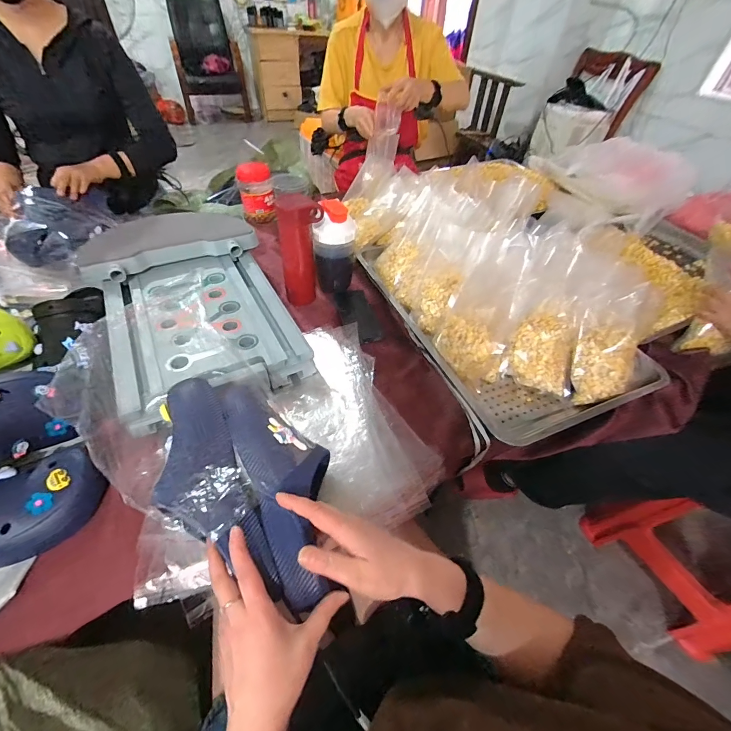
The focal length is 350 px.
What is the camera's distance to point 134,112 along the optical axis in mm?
1085

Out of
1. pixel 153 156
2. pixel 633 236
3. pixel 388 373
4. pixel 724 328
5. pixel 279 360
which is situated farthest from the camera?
pixel 153 156

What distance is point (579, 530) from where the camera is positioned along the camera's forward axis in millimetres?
1239

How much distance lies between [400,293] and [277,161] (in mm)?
916

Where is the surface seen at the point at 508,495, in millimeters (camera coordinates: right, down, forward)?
(488, 446, 1213)

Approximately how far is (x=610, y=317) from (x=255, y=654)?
27.33 inches

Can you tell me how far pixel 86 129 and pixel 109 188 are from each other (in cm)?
15.8

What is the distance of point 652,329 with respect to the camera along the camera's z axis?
2.392ft

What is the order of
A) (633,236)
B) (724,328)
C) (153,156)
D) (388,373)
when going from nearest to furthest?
(388,373)
(724,328)
(633,236)
(153,156)

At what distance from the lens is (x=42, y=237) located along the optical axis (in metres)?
0.784

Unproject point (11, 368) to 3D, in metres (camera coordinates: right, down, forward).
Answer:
(-0.598, 0.005, 0.598)

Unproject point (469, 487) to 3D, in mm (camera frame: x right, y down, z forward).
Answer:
(376, 438, 1276)

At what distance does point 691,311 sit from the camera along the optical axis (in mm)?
820

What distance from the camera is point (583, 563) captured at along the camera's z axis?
124.2 centimetres

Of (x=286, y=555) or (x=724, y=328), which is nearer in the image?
(x=286, y=555)

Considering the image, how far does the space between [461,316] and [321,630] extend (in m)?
0.510

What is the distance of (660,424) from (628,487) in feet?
1.252

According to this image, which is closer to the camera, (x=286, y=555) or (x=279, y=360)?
(x=286, y=555)

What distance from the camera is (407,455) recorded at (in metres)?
0.541

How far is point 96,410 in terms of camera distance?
0.502 m

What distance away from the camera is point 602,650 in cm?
32.3

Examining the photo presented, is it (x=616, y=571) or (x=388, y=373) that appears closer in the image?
(x=388, y=373)

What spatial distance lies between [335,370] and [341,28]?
124.1 cm
